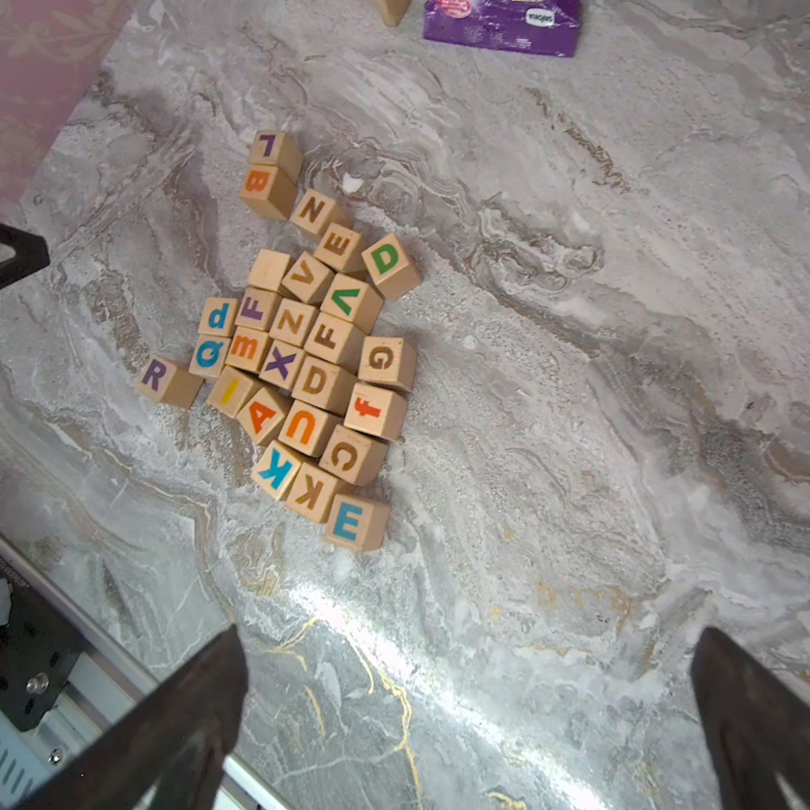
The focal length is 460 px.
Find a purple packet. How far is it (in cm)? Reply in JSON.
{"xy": [526, 26], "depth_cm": 37.0}
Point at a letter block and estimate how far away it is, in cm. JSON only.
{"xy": [167, 383], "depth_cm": 35.4}
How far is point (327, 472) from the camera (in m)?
0.307
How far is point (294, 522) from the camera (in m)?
0.336
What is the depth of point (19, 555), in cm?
39.0
